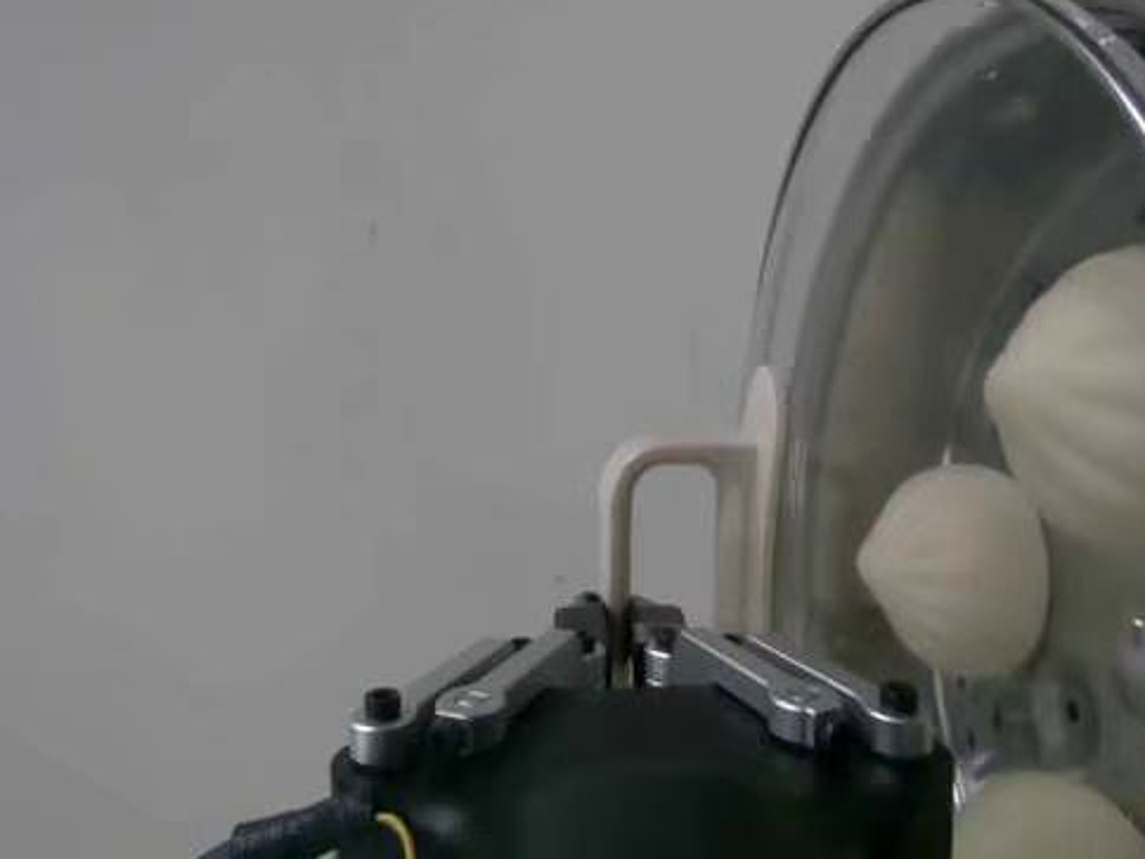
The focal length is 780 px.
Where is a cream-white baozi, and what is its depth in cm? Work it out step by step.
Location: (954, 550)
Edges: (908, 479), (1019, 661)
Apparent span = √((1019 − 908)² + (661 − 479)²) = 213 px
Physical span ≈ 7.2 cm
Distance from the camera = focal length × physical span / apparent span = 780 × 7.2 / 213 = 26.4 cm
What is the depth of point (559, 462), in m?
0.525
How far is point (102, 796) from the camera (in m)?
0.545
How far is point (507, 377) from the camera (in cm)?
52.0
